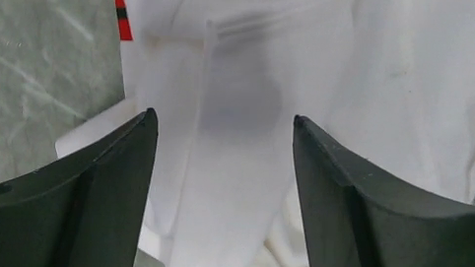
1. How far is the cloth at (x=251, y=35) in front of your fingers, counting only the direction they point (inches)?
1.4 in
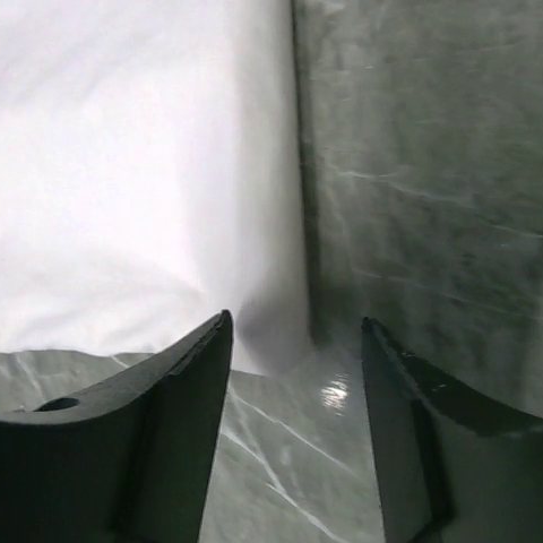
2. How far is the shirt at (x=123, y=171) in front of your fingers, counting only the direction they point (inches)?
2.5 in
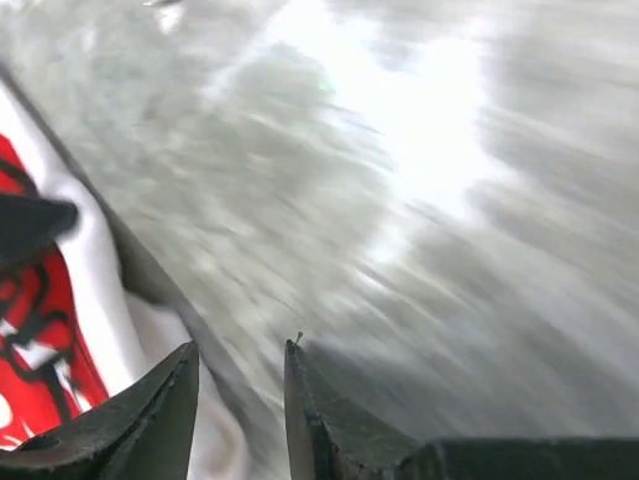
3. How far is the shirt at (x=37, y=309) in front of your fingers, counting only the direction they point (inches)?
2.2 in
